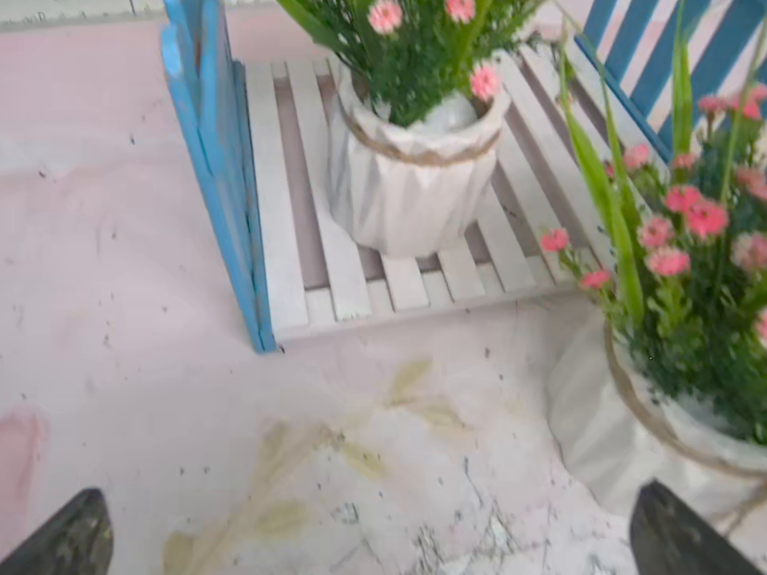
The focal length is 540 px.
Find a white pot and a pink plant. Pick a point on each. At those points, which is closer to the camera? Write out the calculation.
White pot: at (406, 192), depth ≈ 25.9 cm
Pink plant: at (665, 262), depth ≈ 14.4 cm
Depths: 14.4 < 25.9
Closer to the camera: pink plant
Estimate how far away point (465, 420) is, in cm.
26.2
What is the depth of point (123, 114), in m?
0.38
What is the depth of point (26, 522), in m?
0.22
